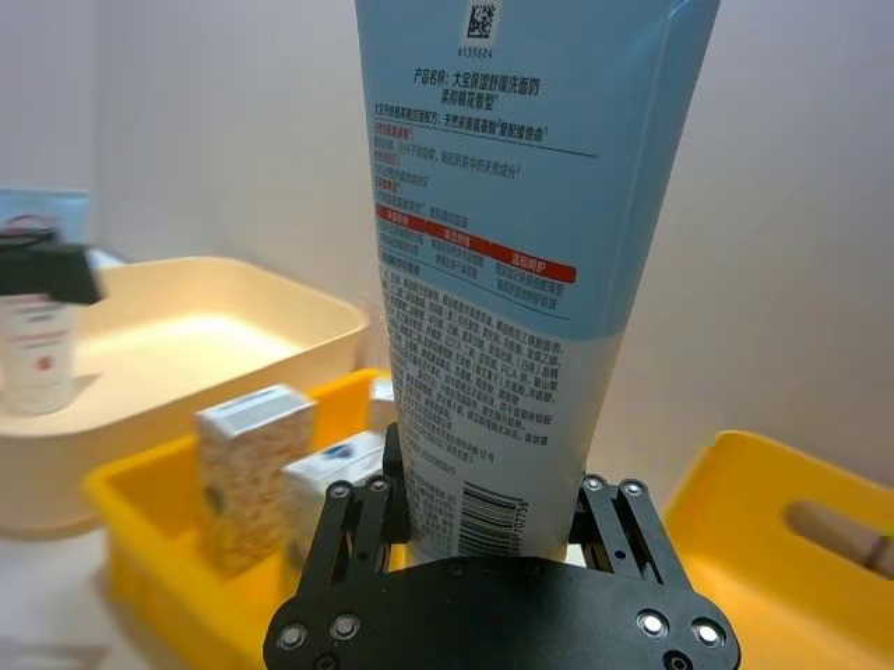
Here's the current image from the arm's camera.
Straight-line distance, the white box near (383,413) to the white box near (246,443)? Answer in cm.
It's about 9.4 cm.
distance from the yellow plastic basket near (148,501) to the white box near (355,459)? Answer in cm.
Best guess: 13.1 cm.
